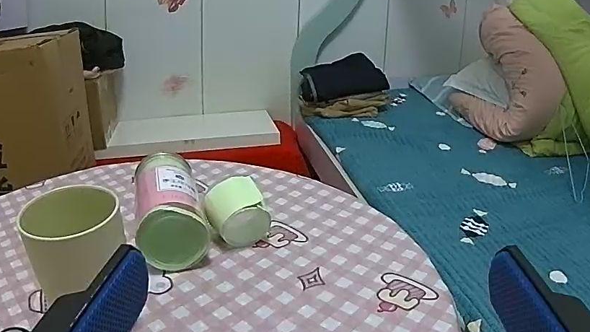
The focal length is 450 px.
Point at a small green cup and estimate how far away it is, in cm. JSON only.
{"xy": [238, 211], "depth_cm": 40.1}
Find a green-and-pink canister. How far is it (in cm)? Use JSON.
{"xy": [168, 214], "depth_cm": 36.4}
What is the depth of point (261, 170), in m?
0.589
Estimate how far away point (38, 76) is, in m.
0.950
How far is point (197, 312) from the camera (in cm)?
33.0
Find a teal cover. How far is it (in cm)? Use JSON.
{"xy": [568, 236], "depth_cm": 90.1}
